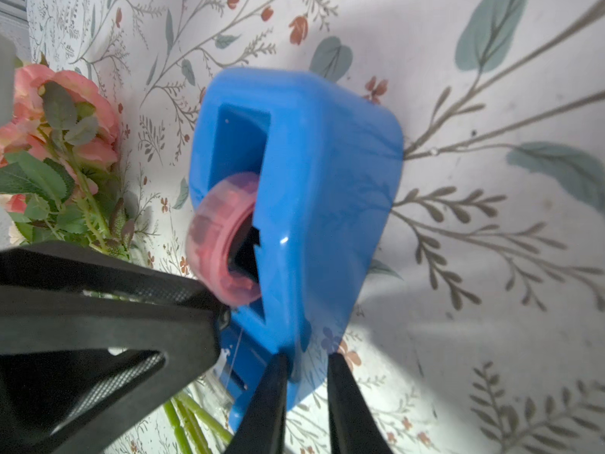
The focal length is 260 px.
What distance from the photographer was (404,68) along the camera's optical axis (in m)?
0.09

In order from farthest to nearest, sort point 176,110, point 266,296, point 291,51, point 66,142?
point 66,142
point 176,110
point 291,51
point 266,296

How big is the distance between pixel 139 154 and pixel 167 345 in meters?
0.21

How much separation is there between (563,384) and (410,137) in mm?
81

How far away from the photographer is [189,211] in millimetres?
186

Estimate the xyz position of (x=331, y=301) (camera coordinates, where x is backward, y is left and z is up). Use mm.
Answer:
(-93, -11, -25)

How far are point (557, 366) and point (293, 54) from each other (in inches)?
5.63

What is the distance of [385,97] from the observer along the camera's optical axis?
94 millimetres

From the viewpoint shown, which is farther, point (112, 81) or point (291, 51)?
point (112, 81)

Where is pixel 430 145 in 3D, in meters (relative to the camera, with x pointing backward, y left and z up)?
(-0.086, -0.044, 0.026)

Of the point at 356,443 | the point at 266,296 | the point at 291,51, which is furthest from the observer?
the point at 291,51

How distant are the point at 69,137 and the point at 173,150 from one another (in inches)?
4.38

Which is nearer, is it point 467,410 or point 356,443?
point 356,443

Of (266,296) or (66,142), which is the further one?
(66,142)

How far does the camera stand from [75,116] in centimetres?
23.0

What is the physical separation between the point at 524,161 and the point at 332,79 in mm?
74

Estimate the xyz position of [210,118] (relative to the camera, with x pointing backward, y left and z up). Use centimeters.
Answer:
(-7.9, 2.8, 3.1)

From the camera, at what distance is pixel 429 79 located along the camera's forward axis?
0.279ft

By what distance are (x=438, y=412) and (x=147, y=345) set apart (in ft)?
0.33

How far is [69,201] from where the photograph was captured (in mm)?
230

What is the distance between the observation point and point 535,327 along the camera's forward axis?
0.241 feet

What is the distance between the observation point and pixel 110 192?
25.4 centimetres

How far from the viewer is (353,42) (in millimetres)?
100
